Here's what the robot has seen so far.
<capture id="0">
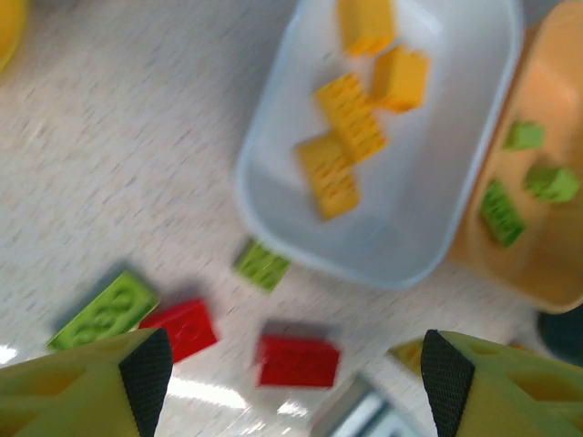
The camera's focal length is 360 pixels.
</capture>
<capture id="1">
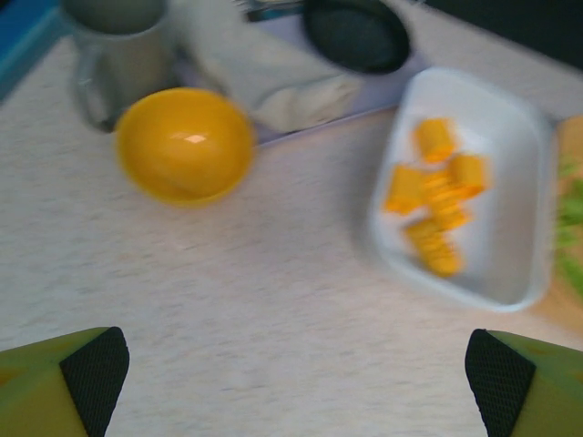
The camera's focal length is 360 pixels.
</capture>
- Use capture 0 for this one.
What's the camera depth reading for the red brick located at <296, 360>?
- 266 mm.
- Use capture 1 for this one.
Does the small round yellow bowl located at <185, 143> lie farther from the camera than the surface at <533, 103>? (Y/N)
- N.
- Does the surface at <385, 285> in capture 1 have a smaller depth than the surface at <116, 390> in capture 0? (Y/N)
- N.
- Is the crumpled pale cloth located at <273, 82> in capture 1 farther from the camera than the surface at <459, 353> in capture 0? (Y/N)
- Y.
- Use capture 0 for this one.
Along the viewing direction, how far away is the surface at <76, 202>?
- 230 mm.
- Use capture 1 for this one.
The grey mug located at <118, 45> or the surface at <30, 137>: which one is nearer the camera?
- The grey mug located at <118, 45>.
